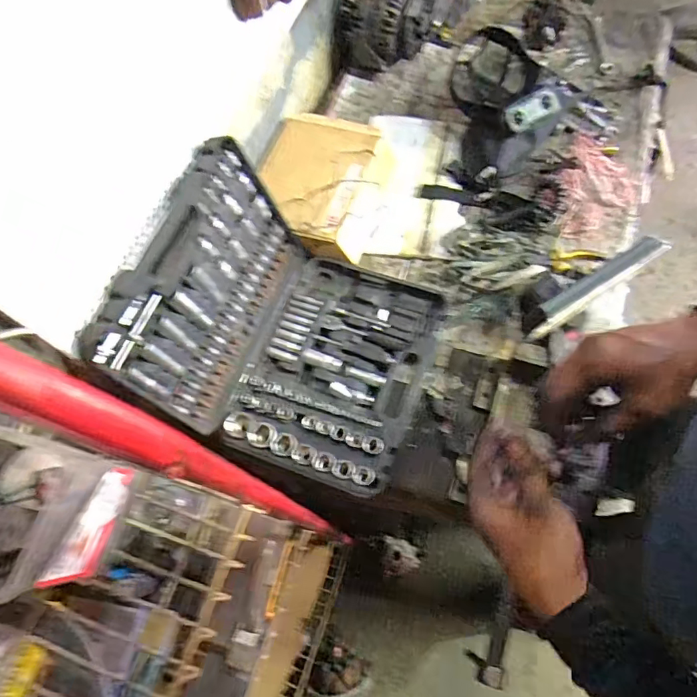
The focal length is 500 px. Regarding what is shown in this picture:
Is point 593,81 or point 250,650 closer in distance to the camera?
point 250,650

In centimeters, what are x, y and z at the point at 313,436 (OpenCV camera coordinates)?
(-5.5, 14.1, 79.8)

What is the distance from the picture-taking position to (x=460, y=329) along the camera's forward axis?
89.7 centimetres

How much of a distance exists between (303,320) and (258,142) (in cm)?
39.9

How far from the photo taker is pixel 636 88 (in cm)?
112.1

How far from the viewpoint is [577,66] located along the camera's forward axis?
1147 mm

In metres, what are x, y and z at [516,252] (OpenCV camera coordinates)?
(0.313, -0.179, 0.919)

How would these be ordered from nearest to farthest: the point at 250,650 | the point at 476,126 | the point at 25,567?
the point at 25,567 → the point at 250,650 → the point at 476,126

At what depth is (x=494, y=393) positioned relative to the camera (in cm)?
81.9

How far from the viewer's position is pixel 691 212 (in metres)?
1.697

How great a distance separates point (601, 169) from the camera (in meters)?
0.944

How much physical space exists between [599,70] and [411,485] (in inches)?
41.54

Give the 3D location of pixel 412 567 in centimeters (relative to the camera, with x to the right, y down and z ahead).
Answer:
(16.0, 54.5, 122.5)

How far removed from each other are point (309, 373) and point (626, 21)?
116.0 centimetres

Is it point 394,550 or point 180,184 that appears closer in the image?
point 180,184

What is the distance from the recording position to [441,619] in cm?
121.9

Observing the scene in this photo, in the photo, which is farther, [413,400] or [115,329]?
[413,400]

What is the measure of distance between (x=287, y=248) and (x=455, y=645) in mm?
1023

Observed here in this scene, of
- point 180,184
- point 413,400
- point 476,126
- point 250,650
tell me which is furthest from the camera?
point 476,126

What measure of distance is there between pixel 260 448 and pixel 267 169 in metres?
0.515

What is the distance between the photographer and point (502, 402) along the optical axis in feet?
2.660

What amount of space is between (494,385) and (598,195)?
0.443 meters

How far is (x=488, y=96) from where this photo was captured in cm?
113.0
